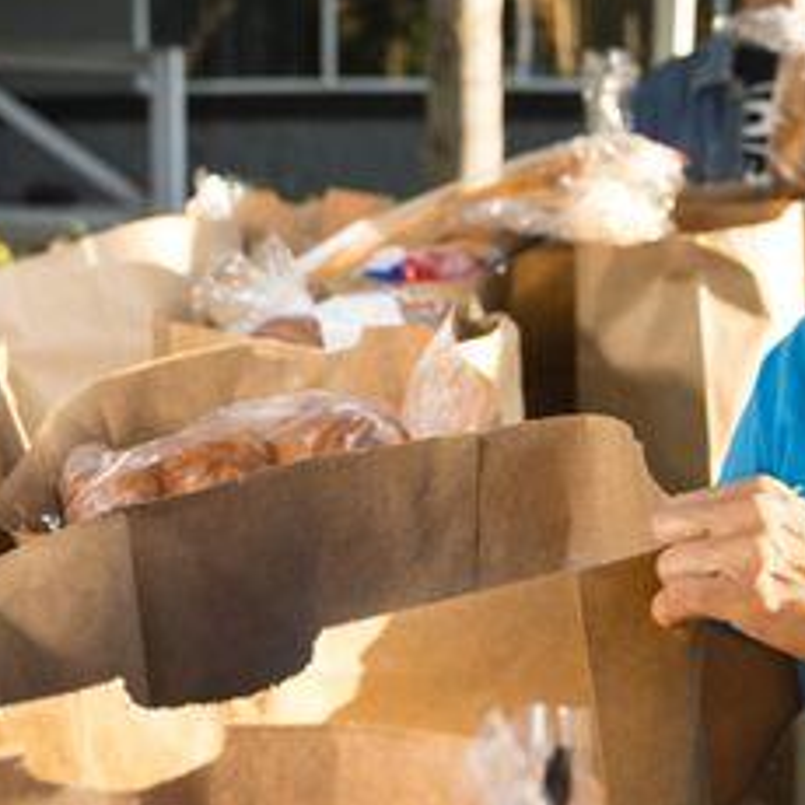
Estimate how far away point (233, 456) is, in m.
1.60
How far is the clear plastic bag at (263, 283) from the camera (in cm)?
222.7
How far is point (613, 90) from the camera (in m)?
3.02
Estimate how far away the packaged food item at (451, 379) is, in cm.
170.4
